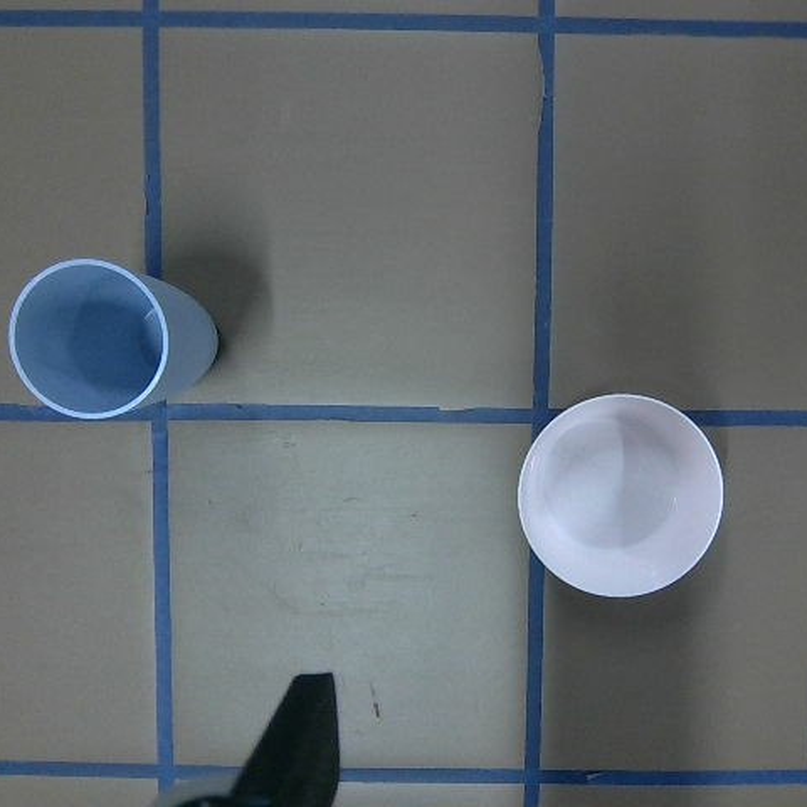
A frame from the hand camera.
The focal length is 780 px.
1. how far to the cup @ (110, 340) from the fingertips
Approximately 41.2 centimetres.
